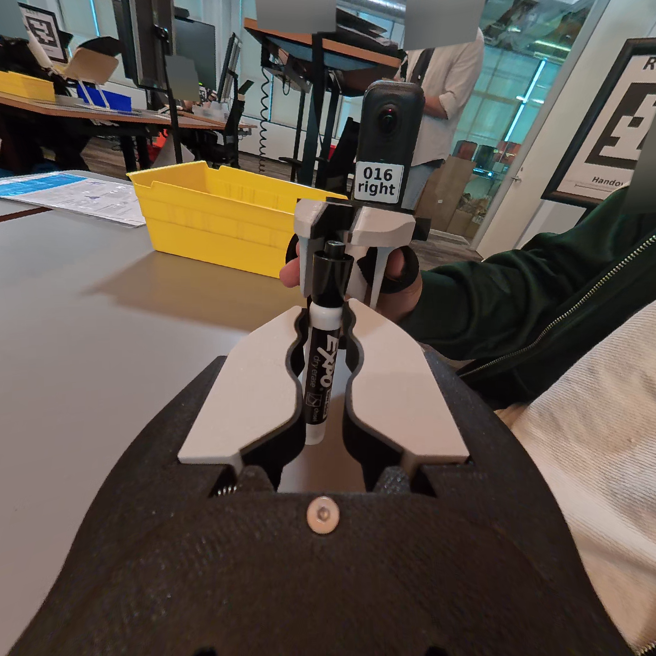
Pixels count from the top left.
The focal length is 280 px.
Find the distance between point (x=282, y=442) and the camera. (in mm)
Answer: 70
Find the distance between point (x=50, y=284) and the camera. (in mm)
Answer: 303
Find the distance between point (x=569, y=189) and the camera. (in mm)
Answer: 703
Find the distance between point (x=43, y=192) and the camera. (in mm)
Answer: 499
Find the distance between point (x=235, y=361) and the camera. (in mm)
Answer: 92
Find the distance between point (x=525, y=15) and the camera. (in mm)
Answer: 3470
